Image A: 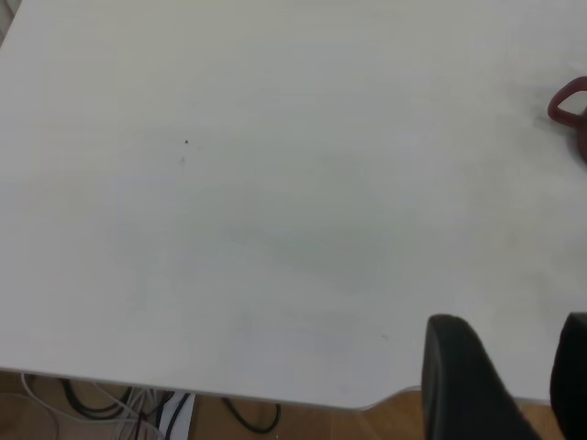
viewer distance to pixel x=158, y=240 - 51.3cm
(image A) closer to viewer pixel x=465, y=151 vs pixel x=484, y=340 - pixel x=484, y=340
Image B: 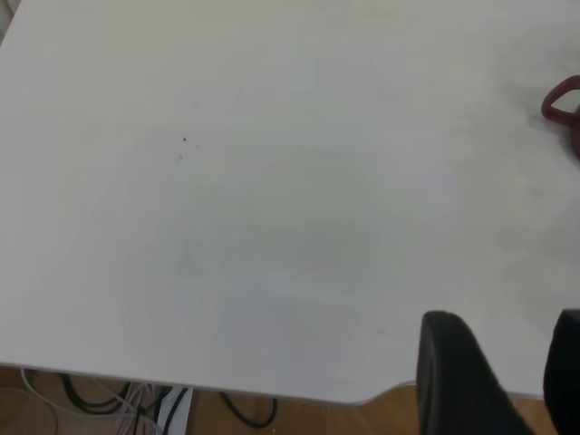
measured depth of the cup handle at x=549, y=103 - 55.2cm
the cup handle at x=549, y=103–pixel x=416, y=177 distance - 15.0cm
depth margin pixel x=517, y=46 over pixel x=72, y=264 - 12.4cm
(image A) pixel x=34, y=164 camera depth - 54.5cm
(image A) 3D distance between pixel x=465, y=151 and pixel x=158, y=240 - 31.1cm
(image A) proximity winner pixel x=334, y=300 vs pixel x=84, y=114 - pixel x=334, y=300
